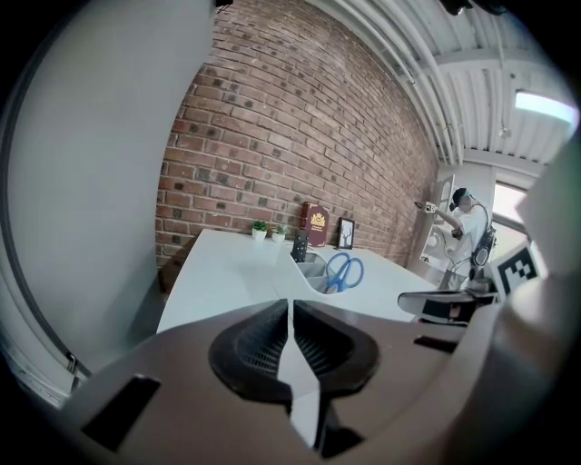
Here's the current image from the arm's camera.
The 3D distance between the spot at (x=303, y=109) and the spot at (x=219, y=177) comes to 53.4 centimeters.
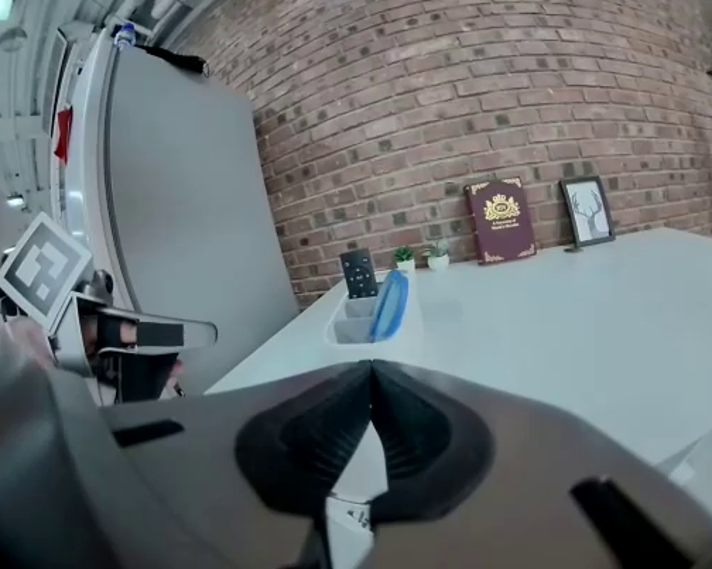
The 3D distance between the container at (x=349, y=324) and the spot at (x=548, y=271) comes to 46.1 centimeters.
